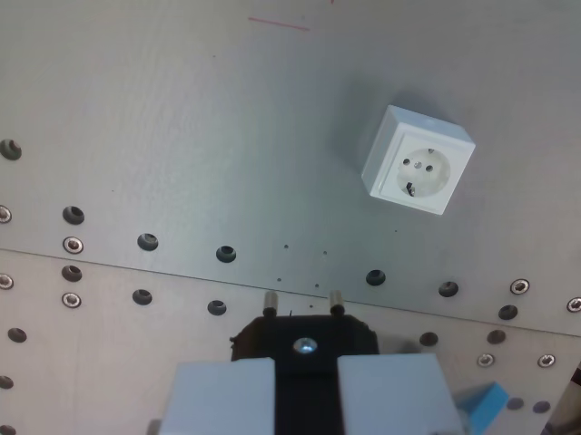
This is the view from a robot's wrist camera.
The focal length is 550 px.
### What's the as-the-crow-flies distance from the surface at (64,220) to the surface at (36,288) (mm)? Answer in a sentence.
Between the surface at (64,220) and the surface at (36,288), the distance is 80 millimetres.

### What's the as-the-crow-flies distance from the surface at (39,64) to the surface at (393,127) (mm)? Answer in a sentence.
Between the surface at (39,64) and the surface at (393,127), the distance is 273 millimetres.

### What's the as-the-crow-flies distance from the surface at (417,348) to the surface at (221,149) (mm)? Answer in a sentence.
Between the surface at (417,348) and the surface at (221,149), the distance is 280 millimetres.

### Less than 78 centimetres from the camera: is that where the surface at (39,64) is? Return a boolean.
true

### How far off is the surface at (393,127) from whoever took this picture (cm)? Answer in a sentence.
Looking through the camera, the surface at (393,127) is about 40.8 centimetres away.

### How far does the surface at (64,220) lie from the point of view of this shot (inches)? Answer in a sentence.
The range from the camera to the surface at (64,220) is 19.0 inches.

